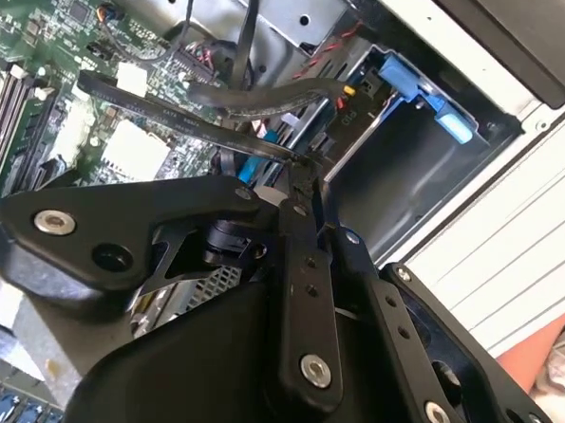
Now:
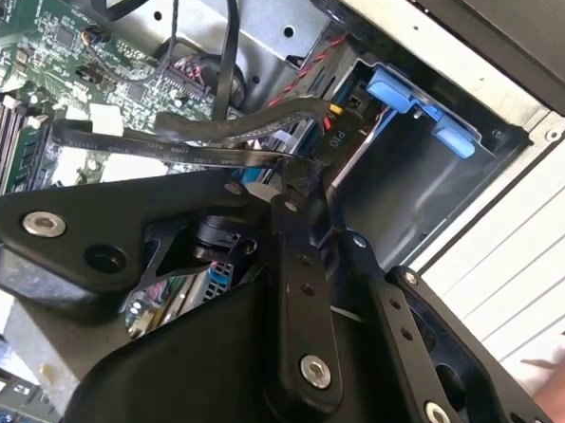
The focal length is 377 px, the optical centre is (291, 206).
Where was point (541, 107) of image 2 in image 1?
[534, 99]
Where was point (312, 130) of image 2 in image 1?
[324, 110]
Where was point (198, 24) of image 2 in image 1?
[211, 10]
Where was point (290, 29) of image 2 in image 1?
[305, 18]
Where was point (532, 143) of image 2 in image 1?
[523, 132]
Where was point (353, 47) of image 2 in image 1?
[365, 38]
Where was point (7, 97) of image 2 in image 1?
[15, 66]
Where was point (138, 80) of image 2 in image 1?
[147, 59]
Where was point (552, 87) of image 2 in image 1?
[544, 82]
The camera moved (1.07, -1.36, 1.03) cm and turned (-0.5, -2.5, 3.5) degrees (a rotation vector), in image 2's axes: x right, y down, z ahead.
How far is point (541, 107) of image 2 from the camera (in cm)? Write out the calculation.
Same point in image 1: (534, 99)
Lens distortion: small
Corrected for the turn = (534, 99) rotated by (0.5, 2.5, -3.5) degrees = (551, 77)
Parallax in y = 77 - 107 = -30 px
Pixels from centre = 77 - 206 = -129 px
Depth = (focal length * move down - pixels from centre * move ahead) / parallax = (377 * (-1.36) - (-129) * 1.03) / (-30) = (-512.72 - (-132.87)) / (-30) = -379.85 / (-30) = 12.7 cm
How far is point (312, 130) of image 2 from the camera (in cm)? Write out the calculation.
Same point in image 1: (324, 110)
Lens distortion: small
Corrected for the turn = (324, 110) rotated by (0.5, 2.5, -3.5) degrees = (335, 104)
Parallax in y = 104 - 130 = -26 px
Pixels from centre = 104 - 206 = -102 px
Depth = (focal length * move down - pixels from centre * move ahead) / parallax = (377 * (-1.36) - (-102) * 1.03) / (-26) = (-512.72 - (-105.06)) / (-26) = -407.66 / (-26) = 15.7 cm
